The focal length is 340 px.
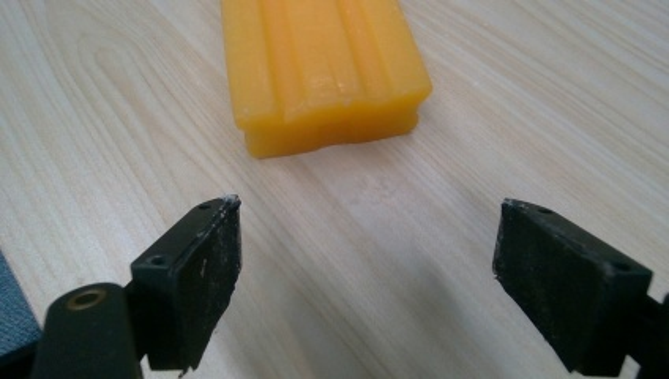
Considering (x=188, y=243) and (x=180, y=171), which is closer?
(x=188, y=243)

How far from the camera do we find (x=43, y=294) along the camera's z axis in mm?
122

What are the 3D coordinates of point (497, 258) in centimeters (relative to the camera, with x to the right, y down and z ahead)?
(4.4, 1.9, 9.2)

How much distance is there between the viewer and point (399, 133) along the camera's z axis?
0.15 metres

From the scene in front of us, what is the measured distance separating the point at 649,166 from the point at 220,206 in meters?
0.18

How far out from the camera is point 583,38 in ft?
0.55

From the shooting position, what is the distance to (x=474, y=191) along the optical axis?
0.14 m

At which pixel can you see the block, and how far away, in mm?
(327, 73), 125 mm

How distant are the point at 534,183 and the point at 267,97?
0.375 feet

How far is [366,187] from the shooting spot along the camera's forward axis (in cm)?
14.1

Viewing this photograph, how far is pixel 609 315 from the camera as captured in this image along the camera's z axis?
0.06 metres

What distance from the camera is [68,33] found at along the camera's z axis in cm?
16.8

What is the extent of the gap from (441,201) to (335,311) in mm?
60

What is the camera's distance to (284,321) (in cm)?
12.1

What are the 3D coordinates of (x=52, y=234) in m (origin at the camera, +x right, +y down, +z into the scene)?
(-0.107, 0.017, 0.130)

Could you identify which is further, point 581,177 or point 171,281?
point 581,177

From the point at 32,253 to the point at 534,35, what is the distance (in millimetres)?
238

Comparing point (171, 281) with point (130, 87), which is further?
point (130, 87)
